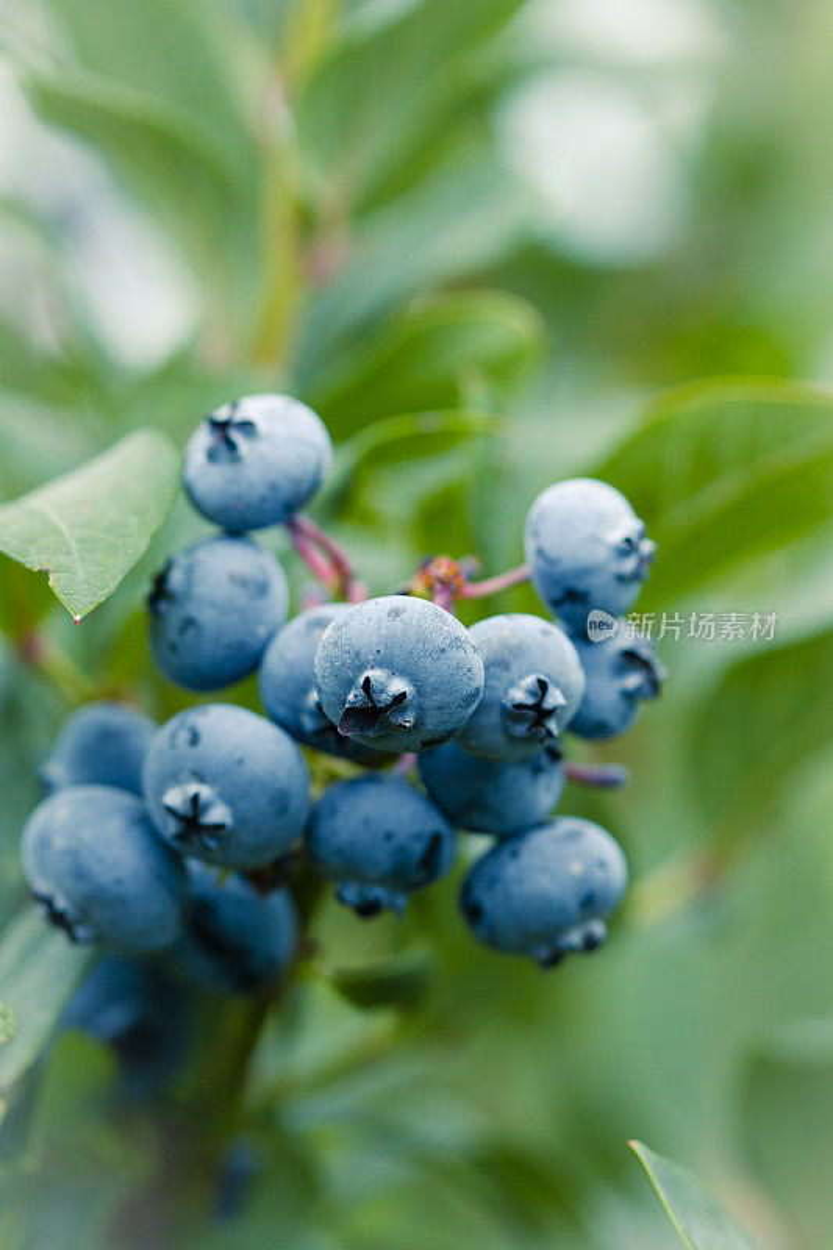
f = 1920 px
Looking through the camera, the blueberry at (227,786) is about 6.6 inches away.
Looking through the camera, the ripe blueberry at (397,674) is about 6.2 inches away.
Looking through the camera, the surface at (752,427) is about 8.3 inches away.
Looking through the camera, the surface at (447,1013) is about 8.8 inches away.
Looking through the camera, the surface at (133,1019) is about 8.0 inches away.
Looking through the camera, the surface at (274,799) is about 6.6 inches away.
The real-world distance between the ripe blueberry at (397,674) and the blueberry at (227,786) is approximately 0.8 inches.
